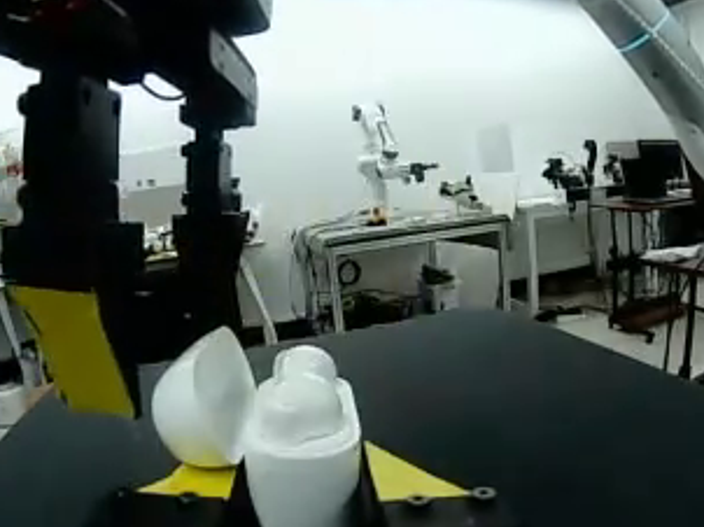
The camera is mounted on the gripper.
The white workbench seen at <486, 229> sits 241.3 cm from the camera.
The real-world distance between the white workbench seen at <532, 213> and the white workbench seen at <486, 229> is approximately 55.7 cm.
